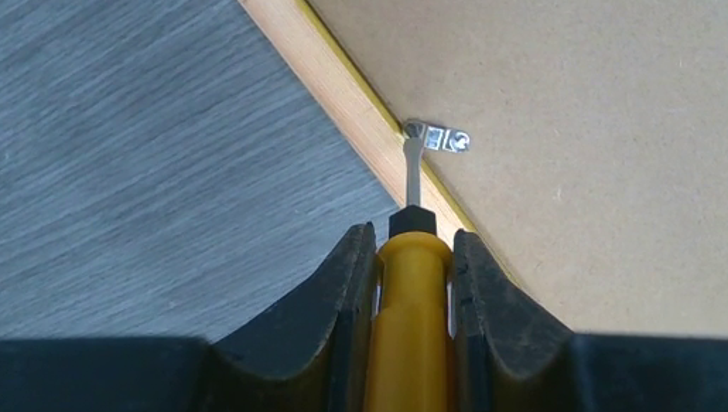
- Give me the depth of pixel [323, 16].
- About 200mm.
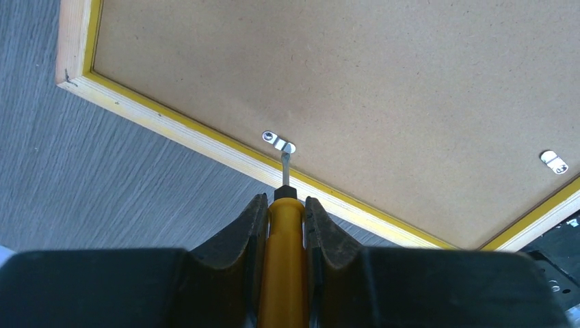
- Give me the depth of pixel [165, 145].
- About 215mm.
